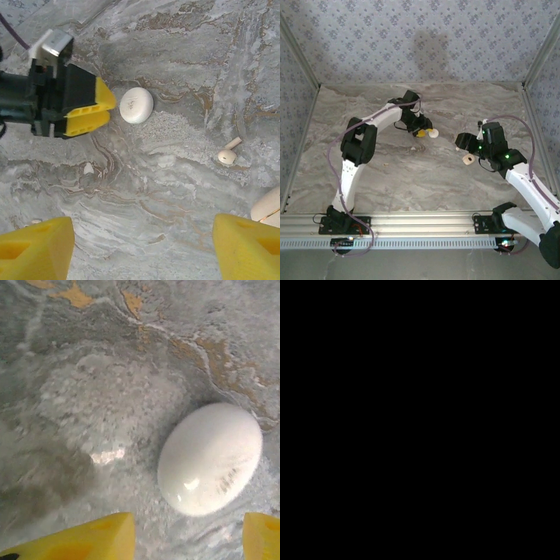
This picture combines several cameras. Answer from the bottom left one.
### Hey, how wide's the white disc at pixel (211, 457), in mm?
47 mm.

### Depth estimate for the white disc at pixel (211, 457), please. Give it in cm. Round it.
10 cm.

